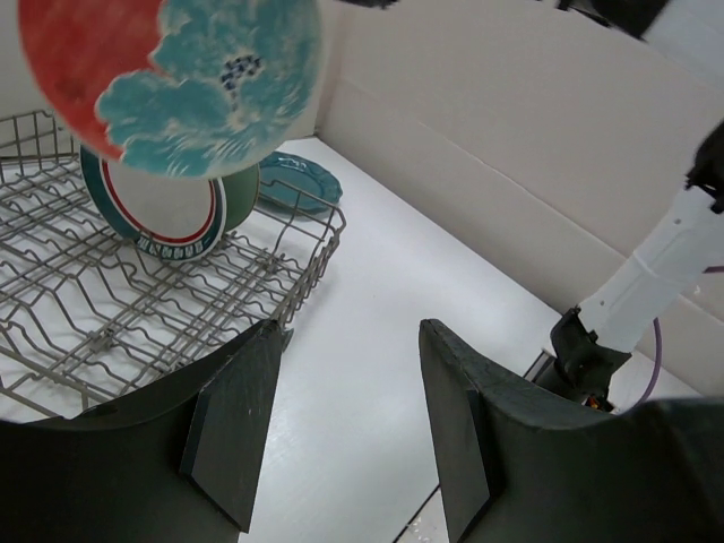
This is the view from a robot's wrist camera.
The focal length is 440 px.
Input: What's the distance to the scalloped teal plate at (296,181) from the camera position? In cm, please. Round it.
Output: 86 cm
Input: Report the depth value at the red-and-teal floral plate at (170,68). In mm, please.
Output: 334 mm
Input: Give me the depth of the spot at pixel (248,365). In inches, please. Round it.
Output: 4 in
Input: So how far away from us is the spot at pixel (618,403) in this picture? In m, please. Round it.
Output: 0.68 m
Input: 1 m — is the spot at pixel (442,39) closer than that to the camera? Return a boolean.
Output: True
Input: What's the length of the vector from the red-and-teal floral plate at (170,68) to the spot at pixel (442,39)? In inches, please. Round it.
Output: 27 in
